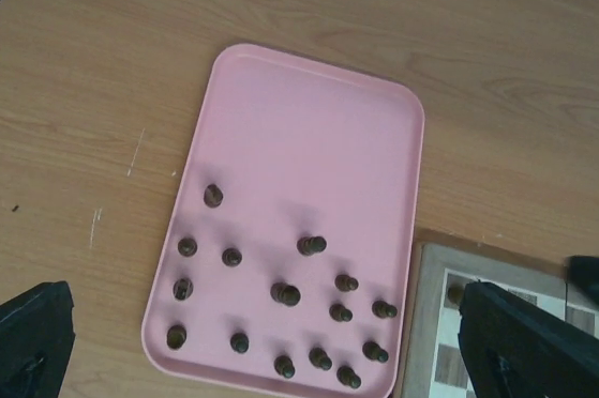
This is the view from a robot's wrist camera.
**Question:** Lateral shift needed to align the end effector with the dark pawn at (318, 357)?
(a) left by 0.044 m (b) right by 0.044 m
**Answer:** b

**Question:** In this wrist-cam shot, is the pink tray at (307, 143) right of the fingers?
(a) Yes (b) No
**Answer:** a

**Question:** How far is the dark pawn at (318, 357) displaced vertically from the end effector's aim, in the end effector frame?
(a) up by 0.225 m (b) down by 0.225 m
**Answer:** b

**Question:** Is the gripper going to be short of the pink tray at (307, 143) even after moving 0.2 m in the direction it points?
(a) Yes (b) No
**Answer:** a

**Question:** How much approach distance remains between the fingertips and the dark pawn at (318, 357)?
(a) 0.363 m (b) 0.039 m (c) 0.172 m (d) 0.082 m
**Answer:** c

